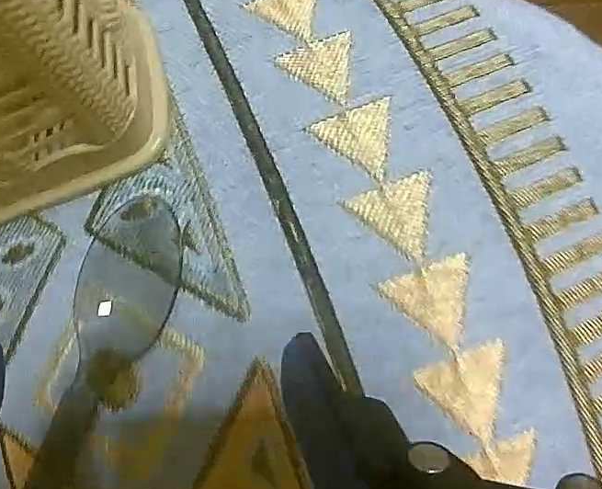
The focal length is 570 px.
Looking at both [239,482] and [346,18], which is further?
[346,18]

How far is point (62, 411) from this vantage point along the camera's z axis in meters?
0.16

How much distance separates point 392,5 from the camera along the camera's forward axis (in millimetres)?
185

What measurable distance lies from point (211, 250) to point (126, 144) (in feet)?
0.14

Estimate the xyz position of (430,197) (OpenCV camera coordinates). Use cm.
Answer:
(3.9, -1.4, 16.7)

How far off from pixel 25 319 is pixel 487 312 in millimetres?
147

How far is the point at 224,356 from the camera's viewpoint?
163 millimetres

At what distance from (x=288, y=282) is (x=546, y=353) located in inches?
3.16

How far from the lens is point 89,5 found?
138mm

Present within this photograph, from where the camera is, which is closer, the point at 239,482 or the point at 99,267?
the point at 239,482

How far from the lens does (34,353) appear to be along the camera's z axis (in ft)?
0.56

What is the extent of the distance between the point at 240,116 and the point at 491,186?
0.08 meters

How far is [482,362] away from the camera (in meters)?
0.15

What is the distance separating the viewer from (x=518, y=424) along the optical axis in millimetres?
147

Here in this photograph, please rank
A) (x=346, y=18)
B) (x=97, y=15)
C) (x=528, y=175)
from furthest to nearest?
1. (x=346, y=18)
2. (x=528, y=175)
3. (x=97, y=15)

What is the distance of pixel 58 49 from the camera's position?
120 mm

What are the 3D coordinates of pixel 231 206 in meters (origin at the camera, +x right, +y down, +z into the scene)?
(-0.022, -0.012, 0.174)
